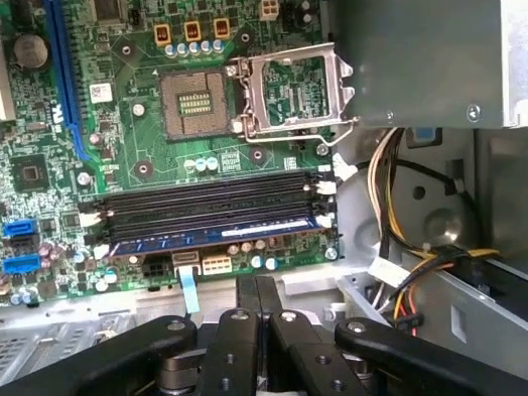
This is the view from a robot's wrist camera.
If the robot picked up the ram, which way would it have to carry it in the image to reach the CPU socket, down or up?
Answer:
up
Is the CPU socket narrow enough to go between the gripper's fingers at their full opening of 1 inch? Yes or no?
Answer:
no
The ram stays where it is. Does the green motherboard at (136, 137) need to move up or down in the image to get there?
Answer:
down
